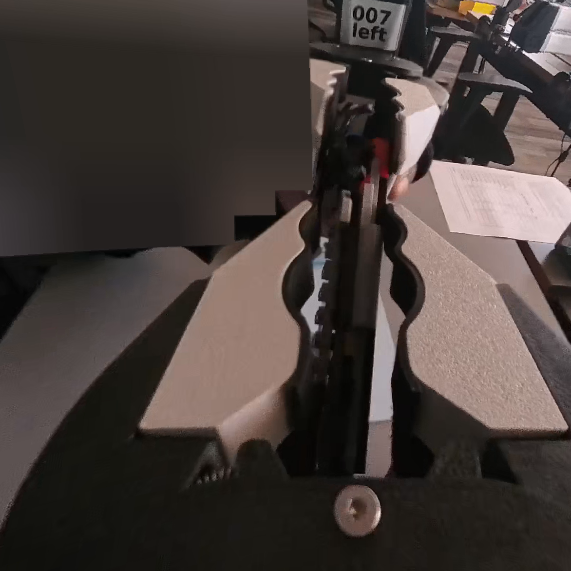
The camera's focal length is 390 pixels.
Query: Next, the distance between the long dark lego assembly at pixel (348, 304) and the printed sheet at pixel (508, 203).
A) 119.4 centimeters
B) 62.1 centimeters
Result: B
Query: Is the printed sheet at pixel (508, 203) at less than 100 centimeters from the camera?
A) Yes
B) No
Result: A
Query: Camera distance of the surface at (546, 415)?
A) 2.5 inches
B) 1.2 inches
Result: A
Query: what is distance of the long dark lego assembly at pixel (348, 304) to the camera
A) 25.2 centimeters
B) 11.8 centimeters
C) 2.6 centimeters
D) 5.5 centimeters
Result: B
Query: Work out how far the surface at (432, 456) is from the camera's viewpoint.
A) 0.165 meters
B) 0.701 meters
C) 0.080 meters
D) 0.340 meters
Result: D
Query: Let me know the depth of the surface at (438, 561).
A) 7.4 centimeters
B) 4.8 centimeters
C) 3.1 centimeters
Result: B
